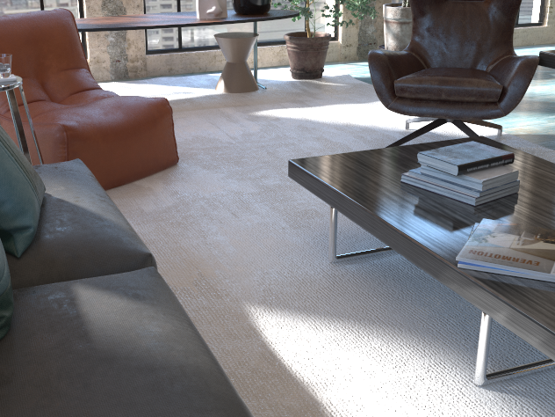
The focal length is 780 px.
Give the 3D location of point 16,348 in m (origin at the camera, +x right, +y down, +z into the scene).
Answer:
(-0.53, 0.28, 1.55)

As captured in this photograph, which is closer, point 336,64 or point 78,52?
point 78,52

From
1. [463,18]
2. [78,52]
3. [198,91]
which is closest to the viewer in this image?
[78,52]

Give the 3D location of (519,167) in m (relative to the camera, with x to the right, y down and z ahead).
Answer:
(0.89, -0.15, 2.93)

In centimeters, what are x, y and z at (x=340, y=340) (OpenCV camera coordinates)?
(19, 39, 232)

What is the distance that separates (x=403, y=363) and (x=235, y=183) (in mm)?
1691

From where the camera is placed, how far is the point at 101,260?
203cm

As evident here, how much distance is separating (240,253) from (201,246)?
0.17 m

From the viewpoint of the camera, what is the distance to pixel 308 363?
86.8 inches

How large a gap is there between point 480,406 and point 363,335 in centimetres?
43

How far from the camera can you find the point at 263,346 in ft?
7.52

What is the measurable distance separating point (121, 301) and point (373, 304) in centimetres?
104

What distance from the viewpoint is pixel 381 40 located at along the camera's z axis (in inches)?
278

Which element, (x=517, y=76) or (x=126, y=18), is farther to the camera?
(x=126, y=18)

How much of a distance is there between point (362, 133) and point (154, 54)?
241cm

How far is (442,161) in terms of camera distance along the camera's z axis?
2.61 metres

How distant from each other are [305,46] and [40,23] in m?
2.52

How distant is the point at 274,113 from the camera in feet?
16.5

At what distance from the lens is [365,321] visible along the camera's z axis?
244 cm

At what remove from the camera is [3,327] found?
1596mm

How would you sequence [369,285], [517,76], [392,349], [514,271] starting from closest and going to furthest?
[514,271]
[392,349]
[369,285]
[517,76]

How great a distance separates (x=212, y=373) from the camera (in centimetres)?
153

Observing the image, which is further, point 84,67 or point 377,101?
point 377,101
